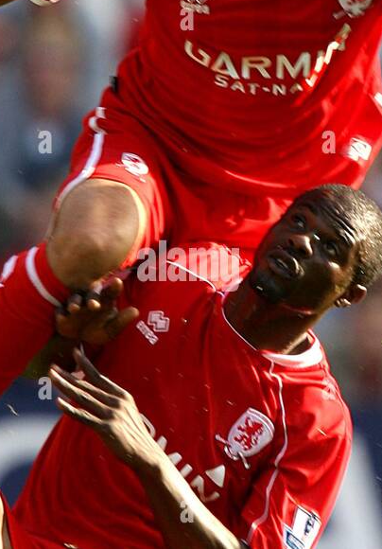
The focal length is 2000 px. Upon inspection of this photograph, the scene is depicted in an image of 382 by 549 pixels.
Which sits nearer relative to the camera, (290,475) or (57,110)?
(290,475)

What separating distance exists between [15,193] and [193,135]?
6994mm

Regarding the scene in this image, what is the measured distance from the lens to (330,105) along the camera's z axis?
5.44 meters

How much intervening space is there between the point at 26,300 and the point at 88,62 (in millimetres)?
7680

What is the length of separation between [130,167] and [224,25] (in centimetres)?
44

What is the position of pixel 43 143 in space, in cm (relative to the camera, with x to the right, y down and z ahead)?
(-92, -81, 1244)

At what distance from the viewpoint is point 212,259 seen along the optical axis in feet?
17.7

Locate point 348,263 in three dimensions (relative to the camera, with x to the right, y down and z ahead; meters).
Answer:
(0.38, -0.03, 4.89)

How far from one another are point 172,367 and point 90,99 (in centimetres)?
750

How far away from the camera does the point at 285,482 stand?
4.97 meters

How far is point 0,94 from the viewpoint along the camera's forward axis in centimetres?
1258

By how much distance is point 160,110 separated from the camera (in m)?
5.46

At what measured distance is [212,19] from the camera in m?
5.24

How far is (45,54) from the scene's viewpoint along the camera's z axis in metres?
12.5

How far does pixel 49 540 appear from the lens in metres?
5.18

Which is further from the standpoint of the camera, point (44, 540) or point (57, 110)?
point (57, 110)

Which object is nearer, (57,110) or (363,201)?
(363,201)

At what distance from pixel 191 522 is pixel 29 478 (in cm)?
83

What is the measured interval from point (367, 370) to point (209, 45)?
21.4 ft

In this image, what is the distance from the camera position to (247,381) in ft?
16.7

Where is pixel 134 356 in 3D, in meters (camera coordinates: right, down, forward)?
(-0.15, 0.21, 5.18)
